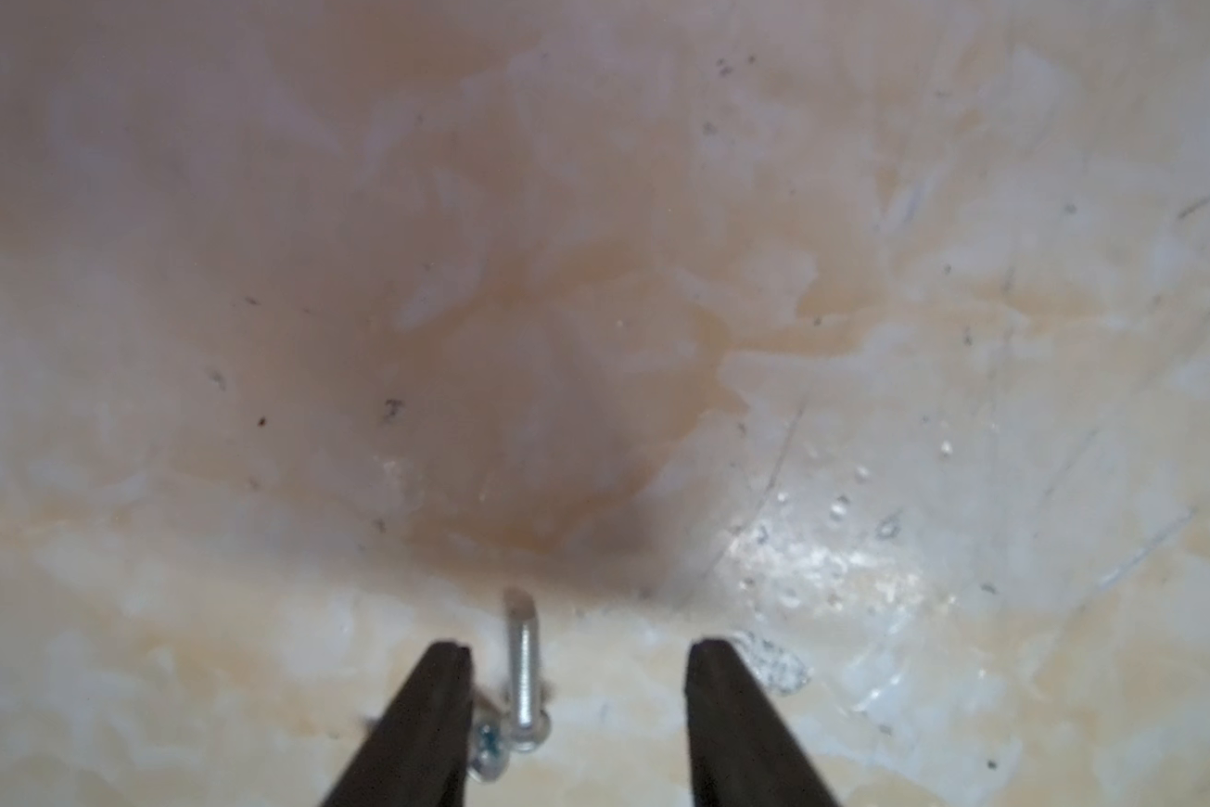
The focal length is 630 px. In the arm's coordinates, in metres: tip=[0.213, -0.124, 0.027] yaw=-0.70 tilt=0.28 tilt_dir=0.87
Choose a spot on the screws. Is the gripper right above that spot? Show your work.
Screws: at (524, 677)
Spot straight below the gripper: (571, 591)
Error right in the picture: about -0.009 m
Error up in the picture: about -0.017 m
Picture right, in the arm's axes = (cos(yaw), sin(yaw)) = (cos(-0.70), sin(-0.70)) = (0.765, -0.644)
Picture up, in the arm's axes = (-sin(yaw), cos(yaw)) = (0.644, 0.765)
Move = error right * picture right + error up * picture up = -0.009 * (0.765, -0.644) + (-0.017) * (0.644, 0.765) = (-0.018, -0.007) m
Goal = tip + move = (0.213, -0.124) + (-0.018, -0.007) = (0.195, -0.131) m
Length of the move = sqrt((-0.018)^2 + (-0.007)^2) = 0.019 m
Lined up (within 0.02 m)? 0.019 < 0.02, so yes
